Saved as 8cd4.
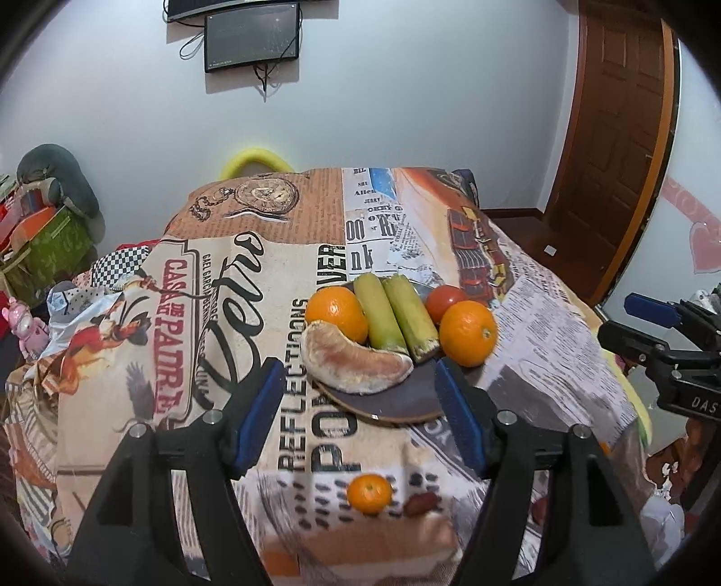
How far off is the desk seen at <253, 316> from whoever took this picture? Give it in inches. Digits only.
12.3
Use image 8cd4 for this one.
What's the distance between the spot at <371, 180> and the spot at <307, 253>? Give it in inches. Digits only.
10.4
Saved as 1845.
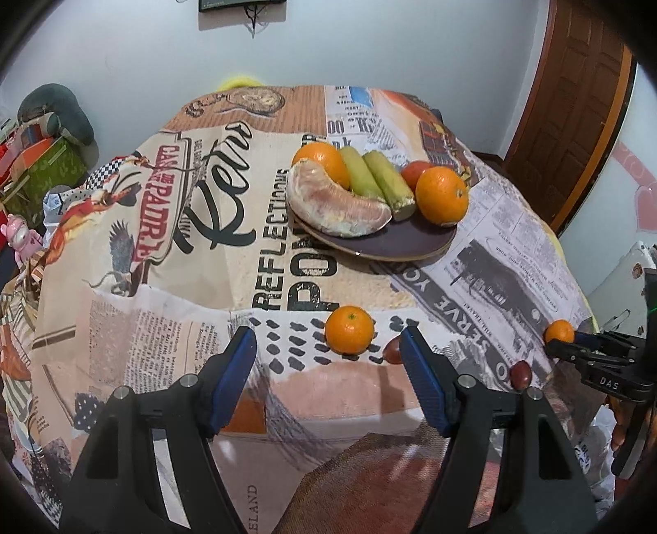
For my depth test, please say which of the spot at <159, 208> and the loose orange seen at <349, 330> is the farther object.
spot at <159, 208>
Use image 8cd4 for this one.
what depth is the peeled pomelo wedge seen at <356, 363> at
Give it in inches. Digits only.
9.2
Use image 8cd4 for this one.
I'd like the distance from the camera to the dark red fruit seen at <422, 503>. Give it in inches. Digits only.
6.3
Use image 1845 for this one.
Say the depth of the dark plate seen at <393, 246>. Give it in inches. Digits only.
9.3
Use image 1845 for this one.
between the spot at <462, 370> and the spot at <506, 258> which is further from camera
spot at <506, 258>
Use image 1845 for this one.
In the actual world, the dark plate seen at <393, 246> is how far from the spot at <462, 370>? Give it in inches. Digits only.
5.1
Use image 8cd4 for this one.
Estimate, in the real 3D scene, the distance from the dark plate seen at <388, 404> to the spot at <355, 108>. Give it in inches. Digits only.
50.5
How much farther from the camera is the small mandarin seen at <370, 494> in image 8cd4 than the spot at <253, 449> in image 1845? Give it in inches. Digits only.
1.6
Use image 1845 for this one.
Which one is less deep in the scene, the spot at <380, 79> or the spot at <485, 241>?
spot at <485, 241>
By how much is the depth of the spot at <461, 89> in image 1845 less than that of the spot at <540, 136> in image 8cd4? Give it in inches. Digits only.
9.2
